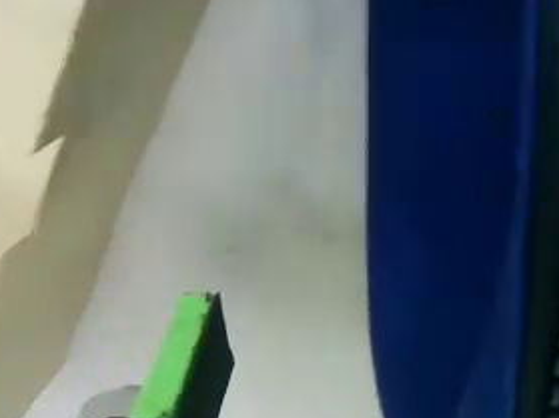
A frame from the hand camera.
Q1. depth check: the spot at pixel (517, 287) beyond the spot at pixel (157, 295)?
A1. No.

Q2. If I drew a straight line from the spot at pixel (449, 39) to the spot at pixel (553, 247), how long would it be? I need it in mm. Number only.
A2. 49

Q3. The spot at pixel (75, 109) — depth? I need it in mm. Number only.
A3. 154

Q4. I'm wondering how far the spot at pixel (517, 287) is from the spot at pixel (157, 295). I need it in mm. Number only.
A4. 147

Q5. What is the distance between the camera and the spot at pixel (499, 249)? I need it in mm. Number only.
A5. 140

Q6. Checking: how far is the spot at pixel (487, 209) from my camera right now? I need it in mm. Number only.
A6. 142

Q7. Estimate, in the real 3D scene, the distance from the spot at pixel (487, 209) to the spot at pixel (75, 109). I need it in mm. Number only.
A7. 91

